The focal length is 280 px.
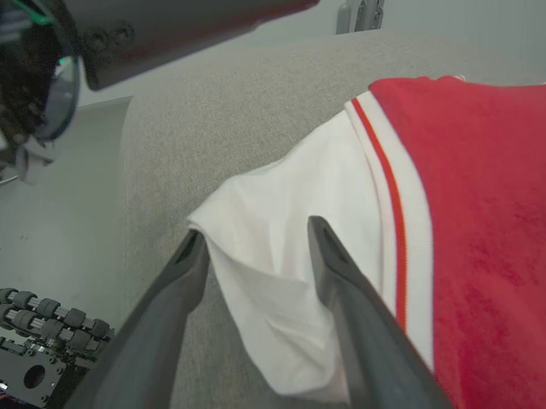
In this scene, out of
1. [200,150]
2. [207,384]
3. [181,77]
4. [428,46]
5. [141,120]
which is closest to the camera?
[207,384]

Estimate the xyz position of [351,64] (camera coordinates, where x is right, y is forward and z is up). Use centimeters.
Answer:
(9.2, 33.6, 16.5)

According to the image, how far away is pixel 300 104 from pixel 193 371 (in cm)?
23.2

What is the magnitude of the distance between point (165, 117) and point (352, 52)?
254 mm

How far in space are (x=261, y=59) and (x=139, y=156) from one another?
20.6 centimetres

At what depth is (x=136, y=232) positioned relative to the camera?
0.183 metres

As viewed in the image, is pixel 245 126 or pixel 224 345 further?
pixel 245 126

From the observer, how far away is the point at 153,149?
236 mm

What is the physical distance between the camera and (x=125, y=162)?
0.757 ft

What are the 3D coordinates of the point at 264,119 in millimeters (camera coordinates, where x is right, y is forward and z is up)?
(-8, 254, 77)

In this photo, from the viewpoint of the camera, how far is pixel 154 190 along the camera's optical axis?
20.5cm

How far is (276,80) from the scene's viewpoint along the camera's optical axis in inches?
11.94

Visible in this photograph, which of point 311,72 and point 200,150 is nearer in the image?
point 200,150

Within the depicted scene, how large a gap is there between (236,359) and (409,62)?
0.370 m

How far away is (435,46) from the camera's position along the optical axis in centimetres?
39.8

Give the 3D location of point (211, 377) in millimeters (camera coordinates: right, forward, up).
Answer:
(-29, 130, -82)

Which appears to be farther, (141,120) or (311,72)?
(311,72)

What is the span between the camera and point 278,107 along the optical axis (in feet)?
0.875

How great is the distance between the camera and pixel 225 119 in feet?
0.842

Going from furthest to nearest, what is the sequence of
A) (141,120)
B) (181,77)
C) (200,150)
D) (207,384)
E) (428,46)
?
(428,46) → (181,77) → (141,120) → (200,150) → (207,384)

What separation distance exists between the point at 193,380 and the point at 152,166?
0.160 metres

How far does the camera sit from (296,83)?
299mm

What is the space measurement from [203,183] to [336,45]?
30.1 cm
